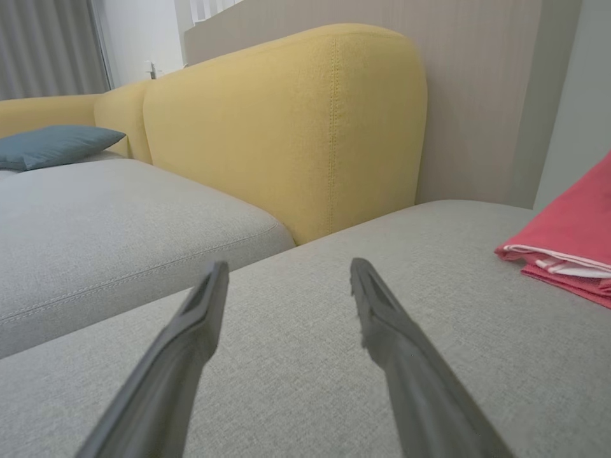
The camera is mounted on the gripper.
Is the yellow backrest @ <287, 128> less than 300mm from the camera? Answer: No.
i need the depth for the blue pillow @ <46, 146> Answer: 1187mm.
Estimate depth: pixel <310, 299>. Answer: 271mm.
